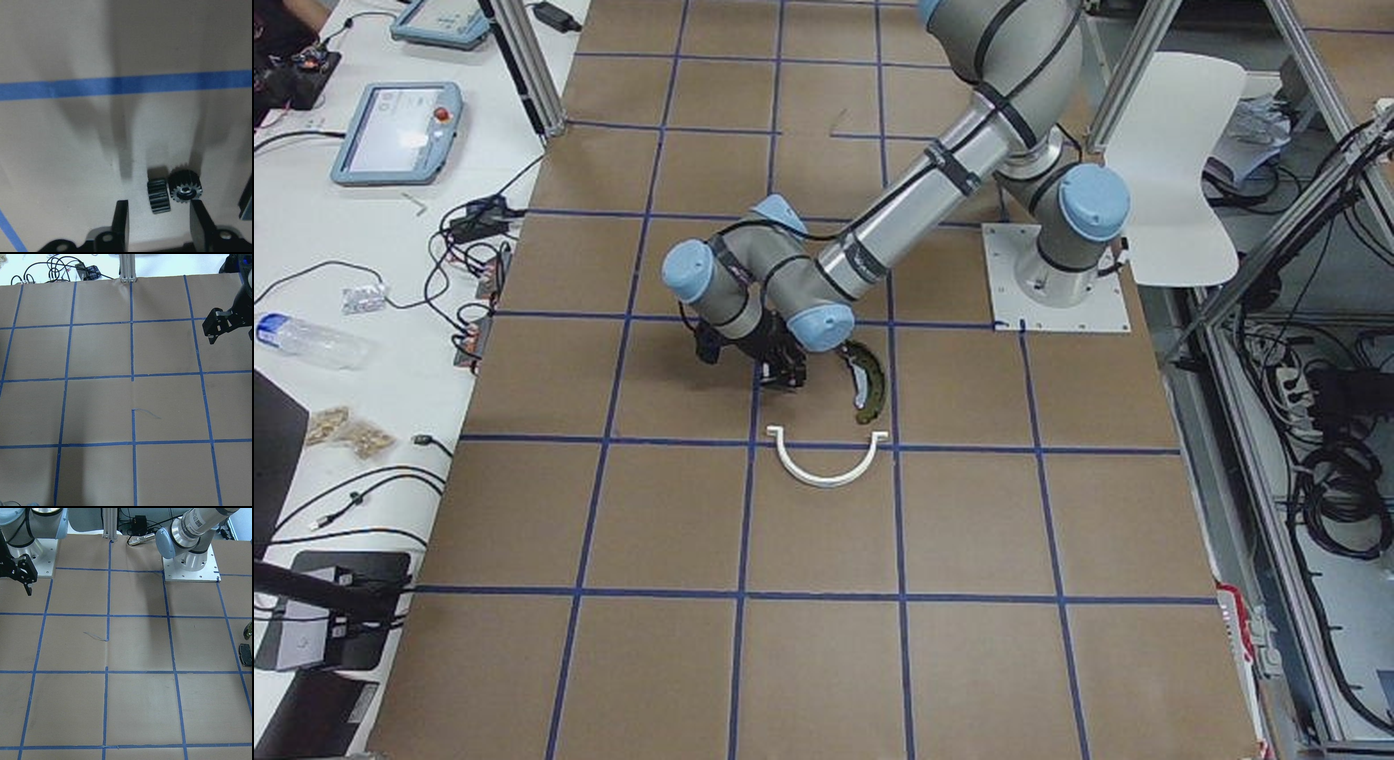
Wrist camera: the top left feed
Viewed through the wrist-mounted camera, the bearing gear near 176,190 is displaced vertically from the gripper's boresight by 0.6 inches up.
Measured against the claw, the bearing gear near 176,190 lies right.
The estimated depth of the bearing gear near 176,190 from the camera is 6.2 inches.
